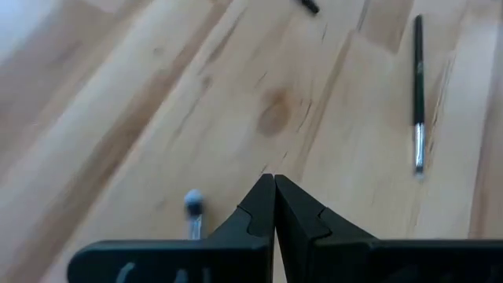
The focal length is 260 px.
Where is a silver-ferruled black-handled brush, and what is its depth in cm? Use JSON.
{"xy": [194, 207], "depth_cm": 14.0}
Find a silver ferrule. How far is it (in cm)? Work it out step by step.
Position in the image: (420, 126)
Edge pixels: (419, 171), (420, 123)
Size in pixels = √((420 − 419)² + (171 − 123)²) = 48 px
Physical size ≈ 3.6 cm
Depth = focal length × physical size / size in pixels = 260 × 3.6 / 48 = 19.5 cm
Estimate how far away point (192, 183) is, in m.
0.145
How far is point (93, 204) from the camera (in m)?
0.131
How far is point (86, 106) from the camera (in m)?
0.144
